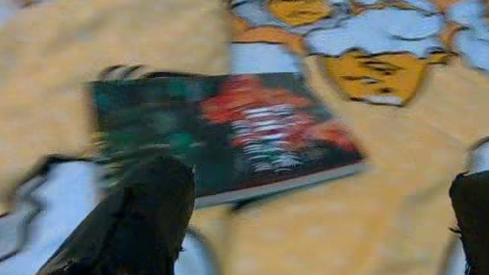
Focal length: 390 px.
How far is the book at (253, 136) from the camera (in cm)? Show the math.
Actual span ≈ 20.0 cm
Opposite edges: (98, 147), (347, 130)
Span in pixels = √((347 − 98)² + (147 − 130)²) = 250 px
Distance = focal length × actual span ÷ span in pixels = 390 × 20.0 ÷ 250 = 31.2 cm
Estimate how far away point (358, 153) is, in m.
0.326
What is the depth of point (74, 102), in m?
0.313
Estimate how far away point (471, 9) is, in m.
0.633
